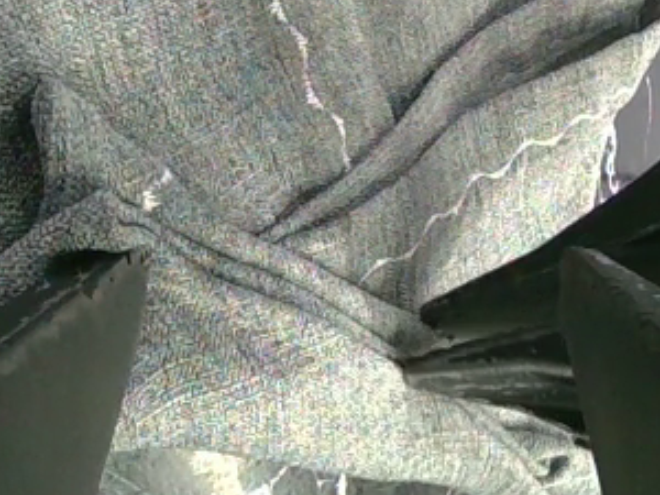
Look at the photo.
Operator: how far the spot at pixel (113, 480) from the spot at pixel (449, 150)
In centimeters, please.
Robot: 11.2
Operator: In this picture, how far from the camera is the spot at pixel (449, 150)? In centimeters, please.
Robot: 22.2
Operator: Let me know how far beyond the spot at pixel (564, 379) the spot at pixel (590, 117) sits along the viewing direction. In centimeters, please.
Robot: 8.1
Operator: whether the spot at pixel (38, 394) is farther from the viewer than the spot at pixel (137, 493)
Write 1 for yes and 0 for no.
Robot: 0
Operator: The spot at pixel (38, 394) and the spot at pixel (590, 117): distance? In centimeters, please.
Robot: 19.9
